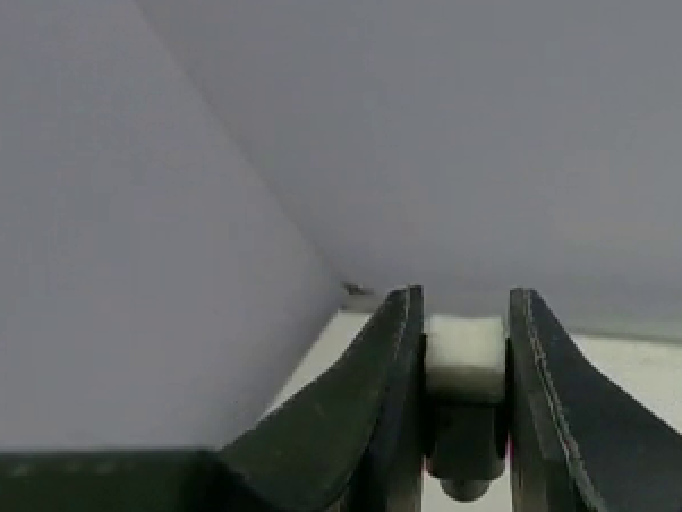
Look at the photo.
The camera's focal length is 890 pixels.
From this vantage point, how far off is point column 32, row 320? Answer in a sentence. Point column 32, row 320 is at a depth of 80.1 cm.
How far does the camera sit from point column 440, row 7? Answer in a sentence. Point column 440, row 7 has a depth from the camera of 60.9 cm.
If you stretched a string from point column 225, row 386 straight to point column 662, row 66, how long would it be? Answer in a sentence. As the crow flies, point column 225, row 386 to point column 662, row 66 is 56.6 cm.
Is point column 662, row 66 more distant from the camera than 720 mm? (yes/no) No
